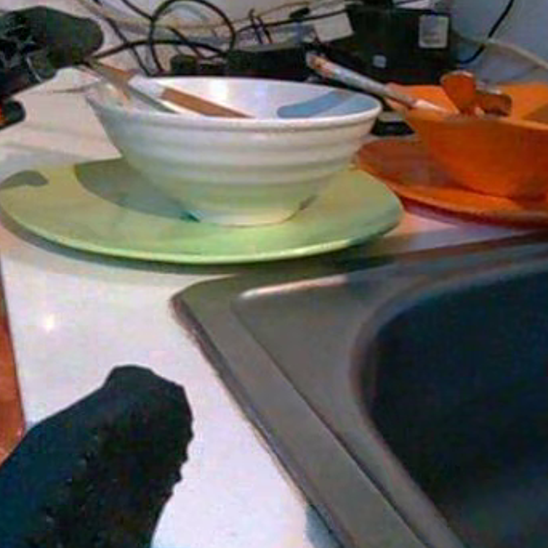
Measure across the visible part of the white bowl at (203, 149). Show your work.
Real size ≈ 12.6 cm
Opposite edges: (115, 145), (352, 157)
Apparent size = √((352 − 115)² + (157 − 145)²) = 237 px
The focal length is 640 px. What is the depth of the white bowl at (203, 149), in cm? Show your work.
Depth = focal length × real size / apparent size = 640 × 12.6 / 237 = 34.0 cm
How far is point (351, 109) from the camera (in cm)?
40.3
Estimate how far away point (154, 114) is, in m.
0.31
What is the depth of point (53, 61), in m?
0.33
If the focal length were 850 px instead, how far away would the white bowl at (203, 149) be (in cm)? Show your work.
Depth = focal length × real size / apparent size = 850 × 12.6 / 237 = 45.2 cm
